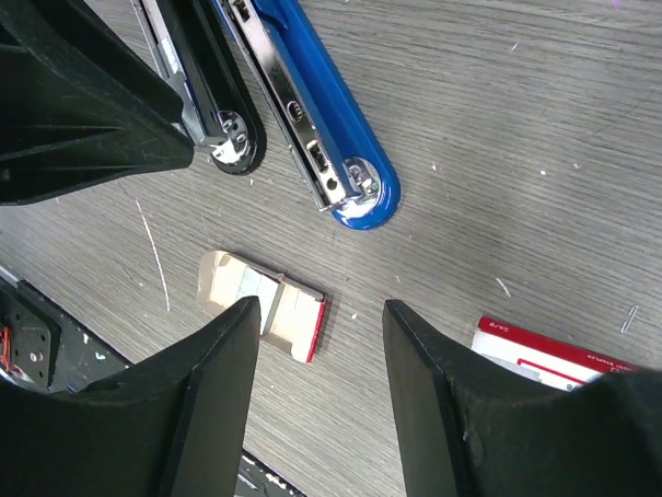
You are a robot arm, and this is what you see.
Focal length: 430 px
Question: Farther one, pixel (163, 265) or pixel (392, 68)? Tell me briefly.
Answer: It's pixel (163, 265).

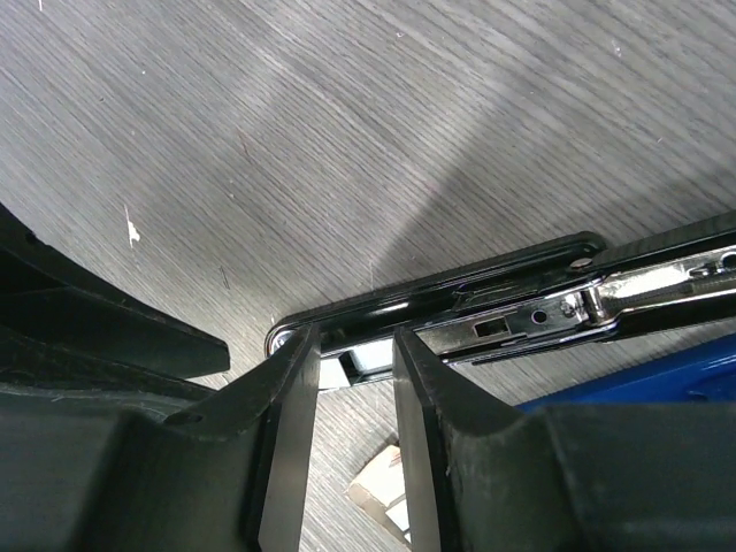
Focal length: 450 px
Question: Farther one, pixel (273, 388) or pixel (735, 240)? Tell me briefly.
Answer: It's pixel (735, 240).

